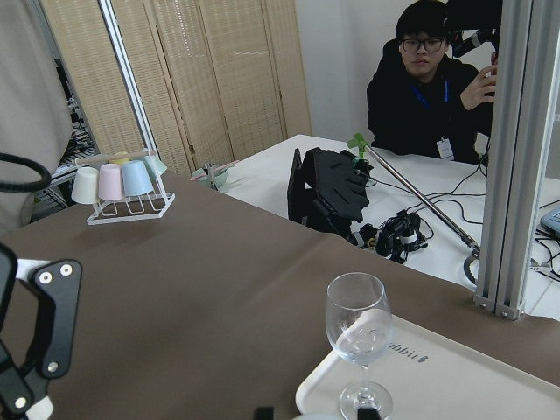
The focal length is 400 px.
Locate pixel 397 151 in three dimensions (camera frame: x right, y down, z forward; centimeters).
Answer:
(44.5, -21.7, 154.4)

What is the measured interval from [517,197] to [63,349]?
1.778 ft

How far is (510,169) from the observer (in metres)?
0.524

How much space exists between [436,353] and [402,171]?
878mm

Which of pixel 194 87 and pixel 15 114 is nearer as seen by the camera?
pixel 15 114

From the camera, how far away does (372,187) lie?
130.3 cm

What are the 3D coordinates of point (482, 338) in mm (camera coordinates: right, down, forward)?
(299, 192, 599)

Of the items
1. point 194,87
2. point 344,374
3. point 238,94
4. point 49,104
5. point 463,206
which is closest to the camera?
point 344,374

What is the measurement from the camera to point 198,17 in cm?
201.9

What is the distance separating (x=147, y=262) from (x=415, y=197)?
775mm

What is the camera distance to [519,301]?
601mm

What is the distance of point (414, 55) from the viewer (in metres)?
1.384

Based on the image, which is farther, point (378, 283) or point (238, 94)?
point (238, 94)

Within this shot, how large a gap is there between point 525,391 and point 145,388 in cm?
53.4

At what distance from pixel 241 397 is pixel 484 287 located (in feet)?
1.325

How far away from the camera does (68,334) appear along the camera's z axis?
20.7cm

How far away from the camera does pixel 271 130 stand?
2.578 meters

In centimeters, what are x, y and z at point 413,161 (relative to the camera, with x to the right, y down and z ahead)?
(47.2, -16.9, 144.3)

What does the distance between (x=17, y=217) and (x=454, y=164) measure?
170.7cm

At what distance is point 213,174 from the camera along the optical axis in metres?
1.429

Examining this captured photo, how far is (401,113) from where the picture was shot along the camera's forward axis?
60.14 inches

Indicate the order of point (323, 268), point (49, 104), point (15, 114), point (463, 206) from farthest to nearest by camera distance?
1. point (49, 104)
2. point (15, 114)
3. point (463, 206)
4. point (323, 268)
